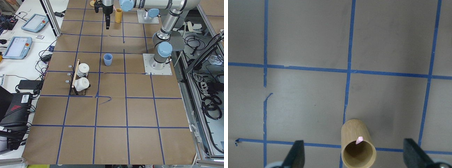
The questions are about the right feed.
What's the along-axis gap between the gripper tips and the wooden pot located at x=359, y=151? roughly 27.5 centimeters
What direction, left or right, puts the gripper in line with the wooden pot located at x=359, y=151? right
